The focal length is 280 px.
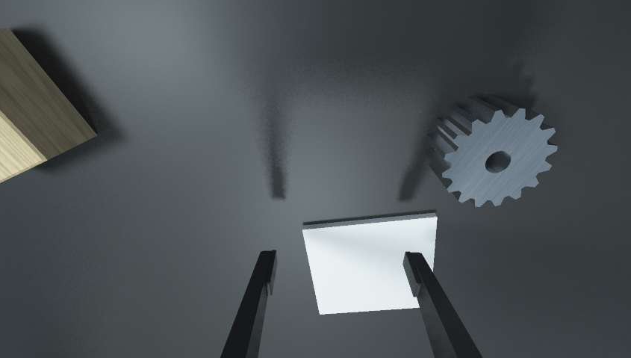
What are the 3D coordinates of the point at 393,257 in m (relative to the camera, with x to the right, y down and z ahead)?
(0.045, 0.046, 0.165)

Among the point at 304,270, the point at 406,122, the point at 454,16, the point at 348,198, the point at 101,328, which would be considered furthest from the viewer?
the point at 101,328

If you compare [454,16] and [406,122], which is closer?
[454,16]

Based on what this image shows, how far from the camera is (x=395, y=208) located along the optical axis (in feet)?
0.504

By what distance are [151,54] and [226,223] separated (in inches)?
3.53

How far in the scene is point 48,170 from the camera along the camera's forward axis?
14.8 centimetres

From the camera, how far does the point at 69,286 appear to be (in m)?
0.191

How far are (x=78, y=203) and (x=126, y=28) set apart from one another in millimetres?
102

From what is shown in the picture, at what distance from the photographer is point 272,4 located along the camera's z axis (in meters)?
0.110

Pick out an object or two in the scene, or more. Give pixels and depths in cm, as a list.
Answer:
- gear (485, 140): 10.9 cm
- tile (367, 261): 16.8 cm

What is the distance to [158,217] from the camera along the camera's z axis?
0.161 metres

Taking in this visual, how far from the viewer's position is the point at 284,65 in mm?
120

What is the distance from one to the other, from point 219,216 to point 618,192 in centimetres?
21.0

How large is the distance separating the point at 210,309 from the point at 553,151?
0.214 m

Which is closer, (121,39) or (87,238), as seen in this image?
(121,39)

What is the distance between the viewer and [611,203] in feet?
0.487

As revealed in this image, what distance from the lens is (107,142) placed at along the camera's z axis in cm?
13.9

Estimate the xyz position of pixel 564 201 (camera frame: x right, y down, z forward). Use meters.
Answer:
(0.130, 0.012, 0.148)
